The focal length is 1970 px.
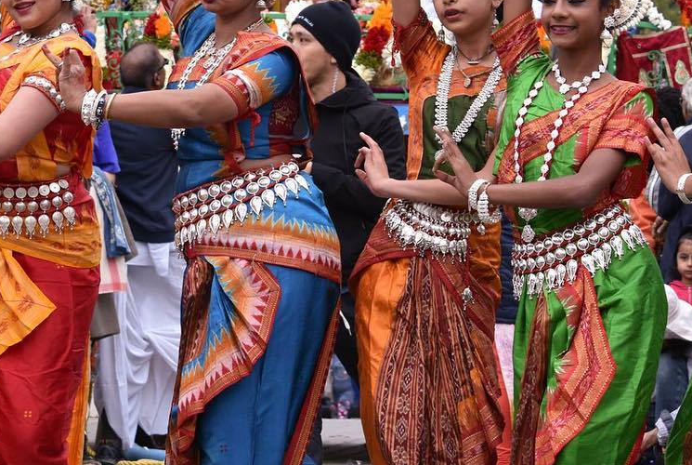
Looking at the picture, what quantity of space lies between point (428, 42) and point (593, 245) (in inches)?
35.4

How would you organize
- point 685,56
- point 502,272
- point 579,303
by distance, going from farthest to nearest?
point 685,56 → point 502,272 → point 579,303

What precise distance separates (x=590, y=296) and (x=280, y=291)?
901 mm

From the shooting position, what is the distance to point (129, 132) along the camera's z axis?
34.3 ft

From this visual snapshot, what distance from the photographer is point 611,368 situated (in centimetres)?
553

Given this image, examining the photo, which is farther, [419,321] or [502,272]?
[502,272]

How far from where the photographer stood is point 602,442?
5.49 meters

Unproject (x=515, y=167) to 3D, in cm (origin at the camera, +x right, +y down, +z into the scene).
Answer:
(49, -19, 576)

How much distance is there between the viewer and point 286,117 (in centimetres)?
596

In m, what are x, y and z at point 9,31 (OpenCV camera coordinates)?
(-1.05, -0.63, 6.12)

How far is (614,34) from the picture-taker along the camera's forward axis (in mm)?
6133

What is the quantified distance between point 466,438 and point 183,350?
88 centimetres

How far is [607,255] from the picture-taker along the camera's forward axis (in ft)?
18.6

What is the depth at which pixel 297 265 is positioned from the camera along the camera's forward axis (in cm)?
584

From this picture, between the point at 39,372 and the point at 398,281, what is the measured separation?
1.11 metres

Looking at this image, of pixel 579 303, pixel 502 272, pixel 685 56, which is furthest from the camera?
pixel 685 56

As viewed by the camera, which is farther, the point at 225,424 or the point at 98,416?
the point at 98,416

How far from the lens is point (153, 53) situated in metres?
10.3

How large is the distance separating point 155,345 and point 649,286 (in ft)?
17.3

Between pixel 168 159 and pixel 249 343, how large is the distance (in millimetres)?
4980

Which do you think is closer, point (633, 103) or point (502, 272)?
point (633, 103)

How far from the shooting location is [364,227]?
29.2 feet

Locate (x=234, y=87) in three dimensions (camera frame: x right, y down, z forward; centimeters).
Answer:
(-32, -42, 571)
